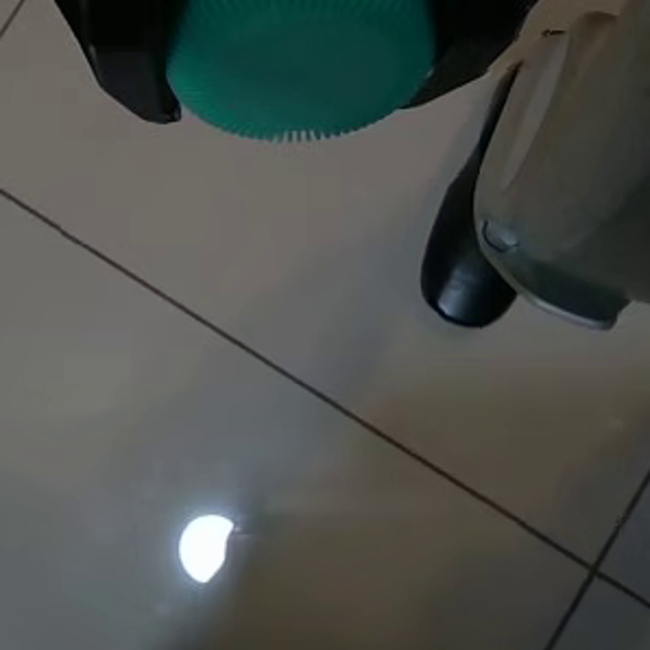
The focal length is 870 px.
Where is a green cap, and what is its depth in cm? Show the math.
Position in the image: (302, 7)
Opposite edges: (169, 0), (428, 0)
Span in pixels = 428 - 169 = 259 px
Actual span ≈ 2.5 cm
Depth = focal length × actual span / span in pixels = 870 × 2.5 / 259 = 8.4 cm
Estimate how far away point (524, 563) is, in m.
0.552
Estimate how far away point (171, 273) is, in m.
0.623
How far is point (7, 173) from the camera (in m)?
0.661
